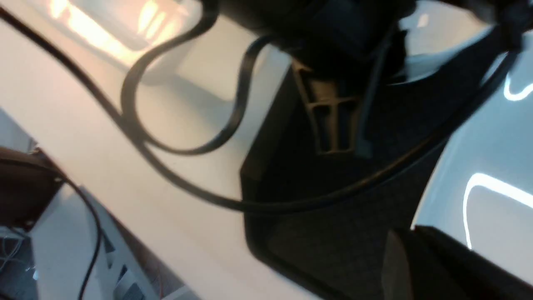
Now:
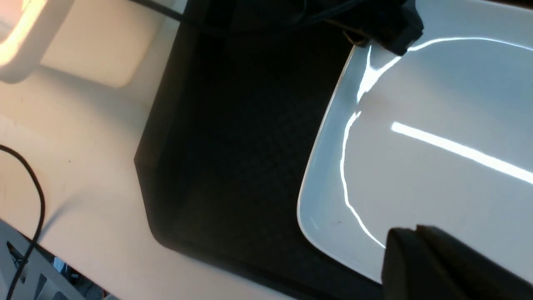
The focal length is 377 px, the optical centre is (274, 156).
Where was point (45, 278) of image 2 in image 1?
[126, 269]
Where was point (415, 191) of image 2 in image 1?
out of view
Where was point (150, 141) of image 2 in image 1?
[258, 155]
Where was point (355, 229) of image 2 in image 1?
hidden
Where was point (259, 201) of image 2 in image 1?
[360, 231]
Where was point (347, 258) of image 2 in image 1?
out of view
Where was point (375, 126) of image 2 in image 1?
[501, 172]
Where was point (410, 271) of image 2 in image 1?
on the gripper
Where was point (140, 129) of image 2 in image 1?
[245, 142]
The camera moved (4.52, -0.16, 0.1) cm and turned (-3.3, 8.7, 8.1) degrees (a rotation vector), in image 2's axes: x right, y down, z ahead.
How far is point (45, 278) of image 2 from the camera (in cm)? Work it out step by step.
Same point in image 1: (126, 269)
Lens distortion: small
Corrected for the turn = (126, 269) rotated by (3.3, -8.7, -8.1) degrees = (76, 278)
Disparity in x = 76 - 45 = 31 px
Pixels from centre = 76 - 274 = -198 px
Depth = (focal length * move right - pixels from centre * move ahead) / disparity = (377 * 4.52 - (-198) * 0.1) / 31 = (1704.04 - (-19.8)) / 31 = 1723.84 / 31 = 55.6 cm
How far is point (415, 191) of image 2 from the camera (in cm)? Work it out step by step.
Same point in image 1: out of view, so can't triangulate
Estimated depth: about 31.3 cm
